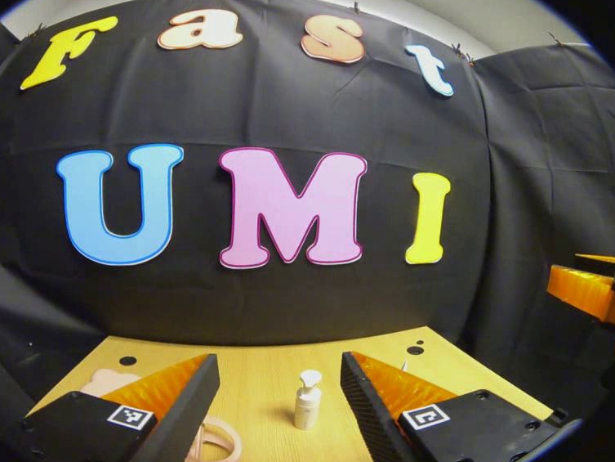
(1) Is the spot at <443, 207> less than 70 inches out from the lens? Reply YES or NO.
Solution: YES.
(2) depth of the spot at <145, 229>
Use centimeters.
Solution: 53.4 centimeters.
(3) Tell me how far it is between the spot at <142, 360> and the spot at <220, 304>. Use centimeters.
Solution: 30.9 centimeters.
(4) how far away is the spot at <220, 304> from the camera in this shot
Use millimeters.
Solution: 635 millimeters.
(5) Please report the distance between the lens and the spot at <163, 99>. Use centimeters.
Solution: 48.8 centimeters.
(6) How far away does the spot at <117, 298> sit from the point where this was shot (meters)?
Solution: 0.559 meters.
